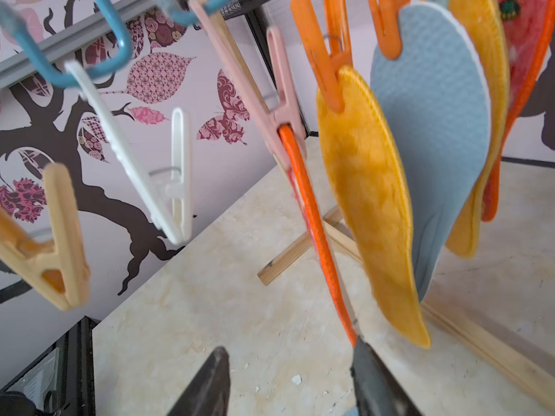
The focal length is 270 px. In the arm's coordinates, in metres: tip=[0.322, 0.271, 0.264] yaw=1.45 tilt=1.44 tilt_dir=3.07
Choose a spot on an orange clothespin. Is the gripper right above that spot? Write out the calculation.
Orange clothespin: at (322, 73)
Going straight down, the gripper lands: below the image
Offset right in the image ≈ 0.041 m
Offset up in the image ≈ 0.111 m
Image right, in the arm's axes = (cos(yaw), sin(yaw)) = (cos(1.45), sin(1.45)) = (0.121, 0.993)
Image up, in the arm's axes = (-sin(yaw), cos(yaw)) = (-0.993, 0.121)
Move = offset right × image right + offset up × image up = 0.041 × (0.121, 0.993) + 0.111 × (-0.993, 0.121) = (-0.105, 0.054) m
Target = tip + move = (0.322, 0.271) + (-0.105, 0.054) = (0.217, 0.325) m
Length of the move = √((-0.105)² + 0.054²) = 0.118 m
Lined up (within 0.02 m)? 0.118 ≥ 0.02, so no
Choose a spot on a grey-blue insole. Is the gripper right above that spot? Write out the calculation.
Grey-blue insole: at (430, 86)
Going straight down, the gripper lands: below the image
Offset right in the image ≈ 0.093 m
Offset up in the image ≈ 0.105 m
Image right, in the arm's axes = (cos(yaw), sin(yaw)) = (cos(1.45), sin(1.45)) = (0.121, 0.993)
Image up, in the arm's axes = (-sin(yaw), cos(yaw)) = (-0.993, 0.121)
Move = offset right × image right + offset up × image up = 0.093 × (0.121, 0.993) + 0.105 × (-0.993, 0.121) = (-0.093, 0.105) m
Target = tip + move = (0.322, 0.271) + (-0.093, 0.105) = (0.229, 0.376) m
Length of the move = √((-0.093)² + 0.105²) = 0.140 m
Lined up (within 0.02 m)? 0.140 ≥ 0.02, so no
